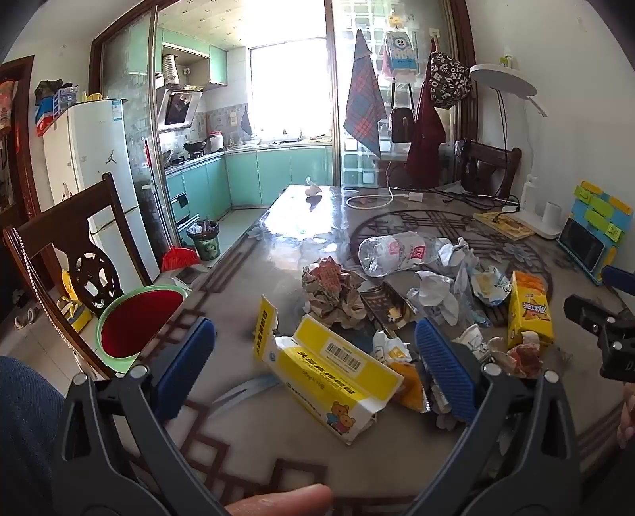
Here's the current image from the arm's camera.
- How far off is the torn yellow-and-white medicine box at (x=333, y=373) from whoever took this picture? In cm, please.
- 19.2 cm
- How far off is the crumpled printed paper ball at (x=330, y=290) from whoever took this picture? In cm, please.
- 26.4 cm
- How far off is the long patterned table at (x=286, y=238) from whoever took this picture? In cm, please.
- 49.2 cm
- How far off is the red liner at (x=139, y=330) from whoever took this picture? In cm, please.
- 46.7 cm
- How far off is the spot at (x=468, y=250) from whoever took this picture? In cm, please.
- 31.6 cm
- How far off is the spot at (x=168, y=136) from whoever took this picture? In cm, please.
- 226.7 cm
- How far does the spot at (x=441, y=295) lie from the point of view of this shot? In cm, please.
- 22.7 cm
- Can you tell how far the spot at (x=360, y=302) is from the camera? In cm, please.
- 27.7 cm
